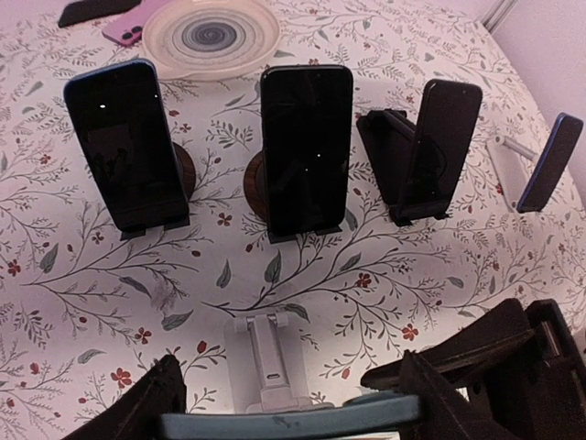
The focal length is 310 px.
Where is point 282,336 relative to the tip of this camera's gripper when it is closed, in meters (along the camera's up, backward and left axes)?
(-0.055, -0.169, 0.007)

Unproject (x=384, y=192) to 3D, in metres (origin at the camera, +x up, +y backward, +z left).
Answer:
(0.025, -0.328, -0.102)

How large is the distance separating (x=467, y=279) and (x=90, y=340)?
399 millimetres

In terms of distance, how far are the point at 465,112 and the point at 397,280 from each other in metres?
0.178

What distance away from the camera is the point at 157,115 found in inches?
8.01

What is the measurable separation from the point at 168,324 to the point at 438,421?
0.794 feet

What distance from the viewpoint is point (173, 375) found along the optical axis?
8.5 centimetres

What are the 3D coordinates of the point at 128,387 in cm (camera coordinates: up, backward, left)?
(-15.2, -22.3, 14.3)

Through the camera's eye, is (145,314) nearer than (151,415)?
No

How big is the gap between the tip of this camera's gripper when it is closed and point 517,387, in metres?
0.112

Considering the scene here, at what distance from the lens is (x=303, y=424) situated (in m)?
0.059

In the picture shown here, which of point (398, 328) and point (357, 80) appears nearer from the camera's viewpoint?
point (398, 328)

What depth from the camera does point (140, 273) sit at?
0.856 feet

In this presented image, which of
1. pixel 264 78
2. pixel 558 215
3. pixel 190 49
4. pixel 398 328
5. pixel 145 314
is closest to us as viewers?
pixel 264 78

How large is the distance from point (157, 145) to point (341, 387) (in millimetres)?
261

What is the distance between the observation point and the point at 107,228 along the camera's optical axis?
268 mm

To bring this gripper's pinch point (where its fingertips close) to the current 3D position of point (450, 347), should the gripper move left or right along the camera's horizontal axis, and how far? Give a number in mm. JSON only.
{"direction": "right", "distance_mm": 67}

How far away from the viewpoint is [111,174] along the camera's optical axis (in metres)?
0.219

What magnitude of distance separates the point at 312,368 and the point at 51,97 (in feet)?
1.451

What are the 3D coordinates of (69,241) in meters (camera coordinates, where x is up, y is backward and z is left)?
(-0.026, -0.256, 0.219)

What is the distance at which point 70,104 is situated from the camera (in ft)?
0.571

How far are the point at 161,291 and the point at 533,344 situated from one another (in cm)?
27.6

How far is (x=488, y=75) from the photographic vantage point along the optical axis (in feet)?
1.550

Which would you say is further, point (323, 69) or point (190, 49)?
point (190, 49)

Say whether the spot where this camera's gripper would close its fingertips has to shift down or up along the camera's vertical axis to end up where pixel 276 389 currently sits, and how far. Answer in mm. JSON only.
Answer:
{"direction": "down", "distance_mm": 67}

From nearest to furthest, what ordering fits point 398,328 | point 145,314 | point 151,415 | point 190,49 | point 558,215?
point 151,415, point 145,314, point 398,328, point 190,49, point 558,215

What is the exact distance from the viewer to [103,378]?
0.221 metres
